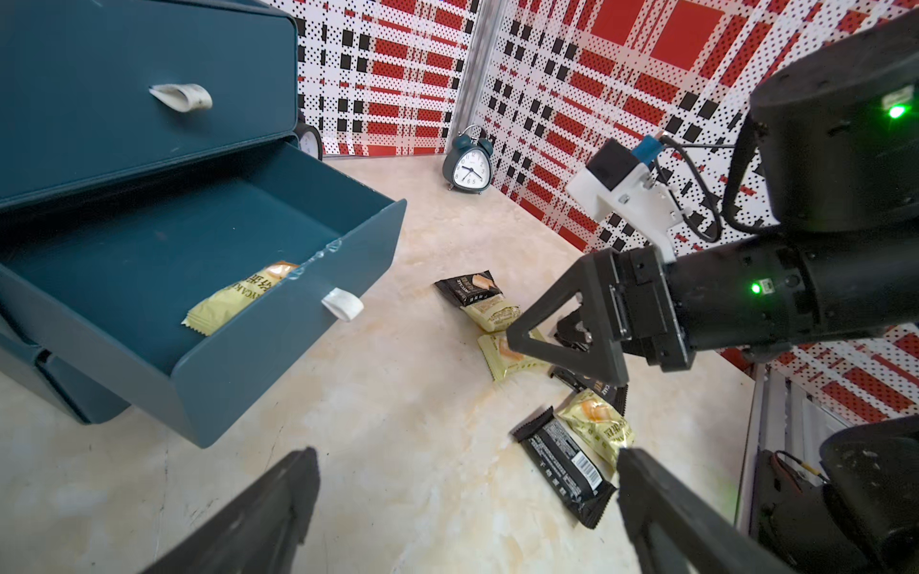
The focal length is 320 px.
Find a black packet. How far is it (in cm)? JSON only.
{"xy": [569, 471], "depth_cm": 27.8}
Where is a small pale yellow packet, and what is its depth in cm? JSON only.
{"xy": [208, 315], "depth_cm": 18.9}
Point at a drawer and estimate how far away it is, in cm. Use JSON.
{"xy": [87, 128], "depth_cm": 14.9}
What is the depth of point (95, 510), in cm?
18.7
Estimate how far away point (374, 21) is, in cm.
55.6
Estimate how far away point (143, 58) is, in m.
0.16
